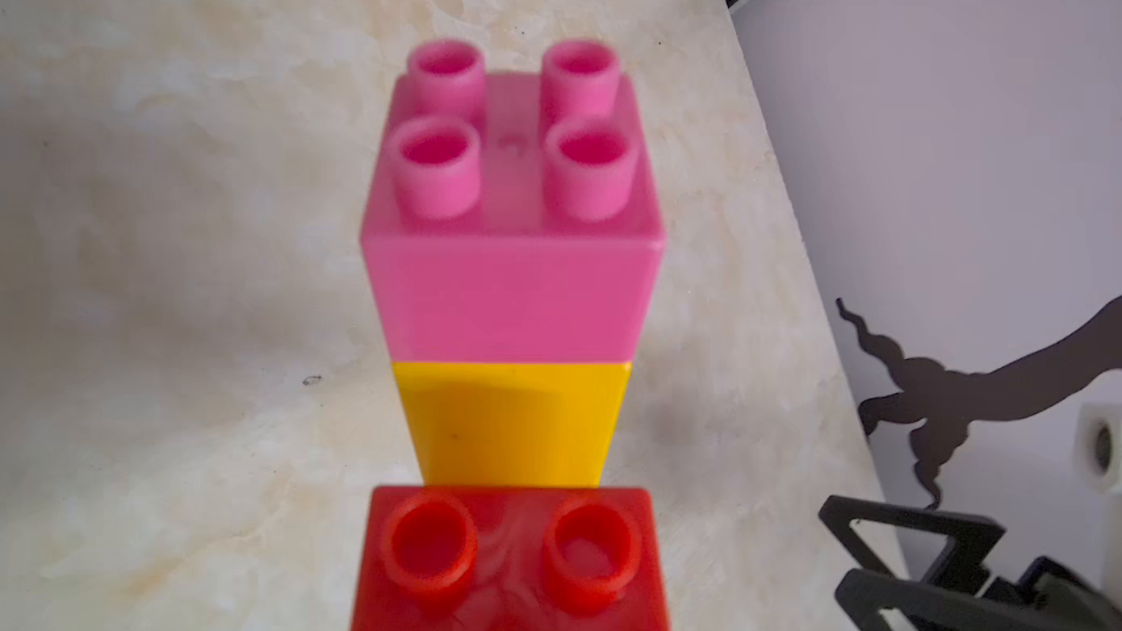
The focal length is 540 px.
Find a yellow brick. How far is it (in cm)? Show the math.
Position in the image: (513, 432)
Edge pixels: (409, 424), (615, 425)
Size in the image = sqrt((615 - 409)^2 + (425 - 424)^2) = 206 px
Actual size ≈ 3.1 cm
Depth = focal length * actual size / size in the image = 540 * 3.1 / 206 = 8.1 cm
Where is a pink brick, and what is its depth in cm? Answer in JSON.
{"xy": [513, 282], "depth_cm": 6.1}
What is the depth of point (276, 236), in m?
0.225
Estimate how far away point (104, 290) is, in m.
0.184
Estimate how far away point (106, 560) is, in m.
0.170
